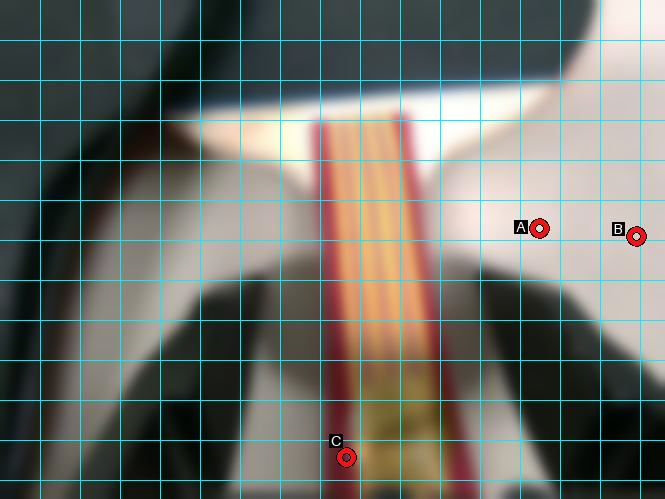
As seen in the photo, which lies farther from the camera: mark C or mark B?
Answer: mark B
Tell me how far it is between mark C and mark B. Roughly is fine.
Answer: about 0.10 m
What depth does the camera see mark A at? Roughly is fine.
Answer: about 0.11 m
